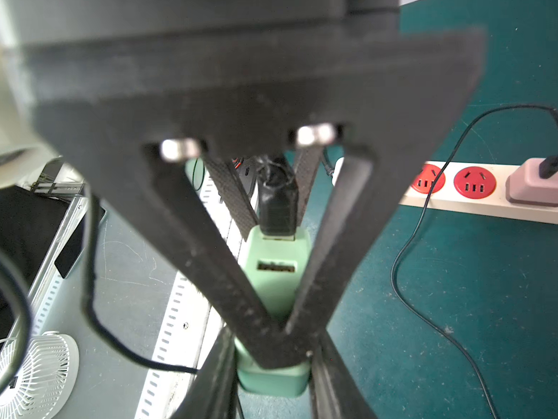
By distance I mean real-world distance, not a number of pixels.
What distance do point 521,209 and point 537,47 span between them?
0.253m

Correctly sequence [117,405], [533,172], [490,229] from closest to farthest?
[533,172]
[490,229]
[117,405]

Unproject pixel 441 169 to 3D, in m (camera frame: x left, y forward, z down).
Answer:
(-0.193, 0.296, -0.045)

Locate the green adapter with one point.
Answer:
(271,285)

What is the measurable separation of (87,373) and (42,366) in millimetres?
68

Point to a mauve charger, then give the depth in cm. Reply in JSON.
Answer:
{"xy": [548, 180], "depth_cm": 22.4}

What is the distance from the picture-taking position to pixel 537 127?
30.9 cm

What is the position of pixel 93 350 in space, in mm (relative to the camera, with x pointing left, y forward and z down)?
(332, 418, 234)

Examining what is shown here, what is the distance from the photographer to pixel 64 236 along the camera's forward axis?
0.576 meters

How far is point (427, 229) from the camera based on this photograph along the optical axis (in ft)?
1.011

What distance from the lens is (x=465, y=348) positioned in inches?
10.14

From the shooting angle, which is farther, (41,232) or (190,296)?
(41,232)

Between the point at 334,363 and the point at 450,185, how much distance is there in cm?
29.7

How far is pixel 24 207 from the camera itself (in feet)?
2.022

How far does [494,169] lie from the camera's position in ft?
0.923

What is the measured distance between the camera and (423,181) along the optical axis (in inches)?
11.88

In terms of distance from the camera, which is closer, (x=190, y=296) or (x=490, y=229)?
(x=490, y=229)

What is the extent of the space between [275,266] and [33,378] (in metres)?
0.548

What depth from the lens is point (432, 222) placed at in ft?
1.014
